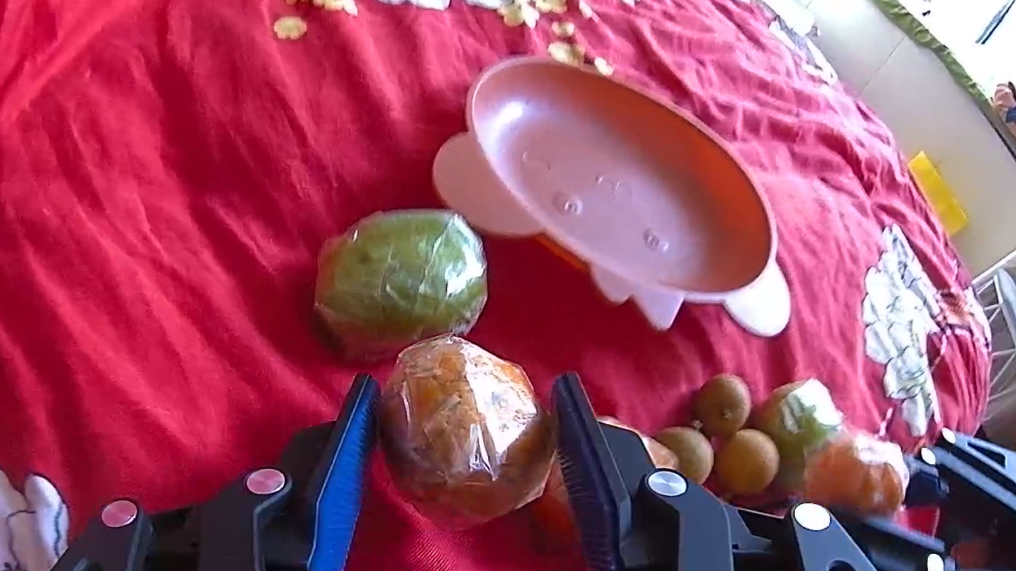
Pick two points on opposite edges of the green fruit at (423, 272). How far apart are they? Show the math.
Physical size: about 5.3 cm
Opposite edges: (315, 306), (483, 254)
Apparent size = sqrt((483 - 315)^2 + (306 - 254)^2) = 176 px
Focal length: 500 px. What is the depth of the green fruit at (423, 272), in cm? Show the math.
Depth = focal length * physical size / apparent size = 500 * 5.3 / 176 = 15.1 cm
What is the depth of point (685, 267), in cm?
20.6
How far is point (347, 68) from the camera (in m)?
0.207
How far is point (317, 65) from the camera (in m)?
0.204
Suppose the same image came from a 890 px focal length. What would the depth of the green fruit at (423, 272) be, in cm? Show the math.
Depth = focal length * physical size / apparent size = 890 * 5.3 / 176 = 26.8 cm
